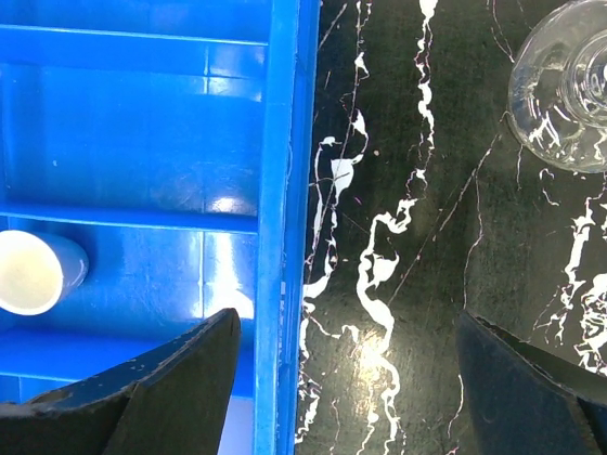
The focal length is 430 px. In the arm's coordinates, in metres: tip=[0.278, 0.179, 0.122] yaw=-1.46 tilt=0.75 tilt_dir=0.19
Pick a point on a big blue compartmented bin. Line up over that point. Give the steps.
Big blue compartmented bin: pixel (155, 127)
Where the gripper would land: (361, 274)
Gap right in the image ≈ -0.120 m
Gap up in the image ≈ 0.088 m
Image right, in the arm's axes = (cos(yaw), sin(yaw)) = (cos(-1.46), sin(-1.46)) = (0.111, -0.994)
Image up, in the arm's axes = (-sin(yaw), cos(yaw)) = (0.994, 0.111)
Move = gap right × image right + gap up × image up = -0.120 × (0.111, -0.994) + 0.088 × (0.994, 0.111) = (0.074, 0.129) m
New position = tip + move = (0.278, 0.179) + (0.074, 0.129) = (0.352, 0.308) m
Length of the move = √(0.074² + 0.129²) = 0.149 m
Lined up before the move (within 0.02 m)? 0.149 ≥ 0.02, so no
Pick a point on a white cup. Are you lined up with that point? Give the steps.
White cup: pixel (44, 265)
Where the gripper would land: (361, 274)
Gap right in the image ≈ -0.166 m
Gap up in the image ≈ 0.010 m
Image right, in the arm's axes = (cos(yaw), sin(yaw)) = (cos(-1.46), sin(-1.46)) = (0.111, -0.994)
Image up, in the arm's axes = (-sin(yaw), cos(yaw)) = (0.994, 0.111)
Move = gap right × image right + gap up × image up = -0.166 × (0.111, -0.994) + 0.010 × (0.994, 0.111) = (-0.008, 0.166) m
New position = tip + move = (0.278, 0.179) + (-0.008, 0.166) = (0.270, 0.345) m
Length of the move = √((-0.008)² + 0.166²) = 0.166 m
Lined up (within 0.02 m)? 0.166 ≥ 0.02, so no
